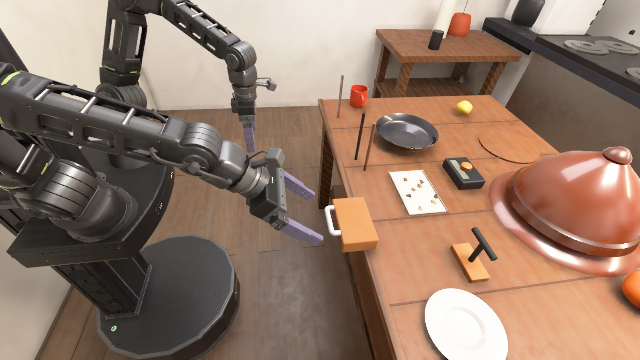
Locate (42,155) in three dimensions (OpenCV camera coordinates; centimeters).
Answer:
(-51.2, -4.5, 52.8)

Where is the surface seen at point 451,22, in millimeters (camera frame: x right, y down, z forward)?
(1176, -1409, 2561)

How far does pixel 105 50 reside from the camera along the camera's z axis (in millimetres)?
807

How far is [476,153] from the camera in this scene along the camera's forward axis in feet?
4.198

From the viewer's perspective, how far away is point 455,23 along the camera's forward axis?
253.1 cm

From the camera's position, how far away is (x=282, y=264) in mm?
1715

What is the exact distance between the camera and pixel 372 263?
84.7 cm

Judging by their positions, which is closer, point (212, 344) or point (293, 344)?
point (212, 344)

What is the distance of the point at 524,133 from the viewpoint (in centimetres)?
142.2

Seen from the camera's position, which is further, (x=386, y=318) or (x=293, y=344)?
(x=293, y=344)

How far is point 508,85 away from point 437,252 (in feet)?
7.783

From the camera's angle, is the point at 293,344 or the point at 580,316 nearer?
the point at 580,316

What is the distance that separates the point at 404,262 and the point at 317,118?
2257mm

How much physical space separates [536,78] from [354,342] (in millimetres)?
2352

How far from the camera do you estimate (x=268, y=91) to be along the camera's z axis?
2912mm

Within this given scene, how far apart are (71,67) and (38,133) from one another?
1.814 m

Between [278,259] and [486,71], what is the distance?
8.712 ft

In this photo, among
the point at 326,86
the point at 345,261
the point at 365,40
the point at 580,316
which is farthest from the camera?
the point at 326,86

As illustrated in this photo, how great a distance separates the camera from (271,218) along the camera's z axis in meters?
0.506

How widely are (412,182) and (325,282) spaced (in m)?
0.857

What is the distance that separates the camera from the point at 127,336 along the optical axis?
1169 mm

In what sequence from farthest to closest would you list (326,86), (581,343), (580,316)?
(326,86) > (580,316) > (581,343)

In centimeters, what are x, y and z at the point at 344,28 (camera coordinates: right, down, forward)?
(22.3, -138.1, 260.9)
